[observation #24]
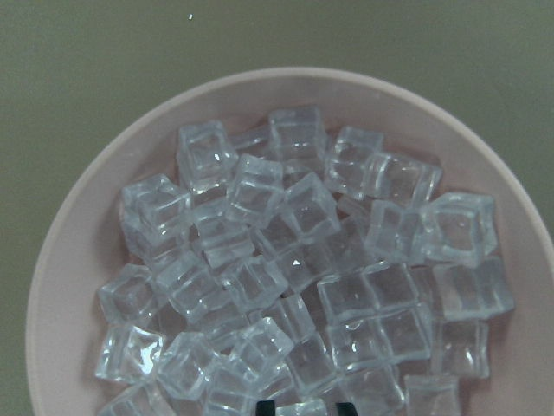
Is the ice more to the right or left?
left
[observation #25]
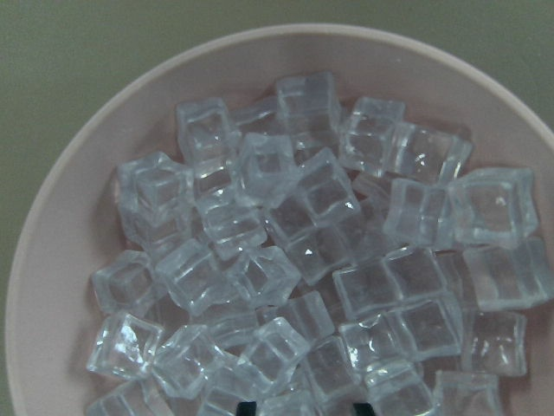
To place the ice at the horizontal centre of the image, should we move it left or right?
right
